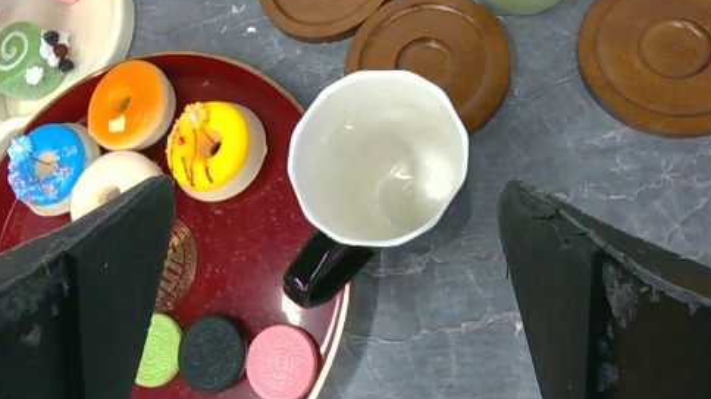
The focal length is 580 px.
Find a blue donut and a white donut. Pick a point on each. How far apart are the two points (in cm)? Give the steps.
Blue donut: pixel (55, 144), depth ≈ 41.6 cm
White donut: pixel (116, 172), depth ≈ 39.4 cm
Gap in the image plane ≈ 5.7 cm
Depth gap = 41.6 − 39.4 = 2.2 cm
Straight-line distance = √(gap in the image plane² + depth gap²) = √(5.7² + 2.2²) = 6.1 cm
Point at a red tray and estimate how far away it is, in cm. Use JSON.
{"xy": [237, 245], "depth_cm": 38.3}
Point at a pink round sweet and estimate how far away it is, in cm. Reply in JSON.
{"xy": [282, 352], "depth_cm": 34.6}
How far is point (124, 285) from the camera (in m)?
0.117
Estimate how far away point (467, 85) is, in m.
0.366
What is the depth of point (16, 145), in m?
0.418
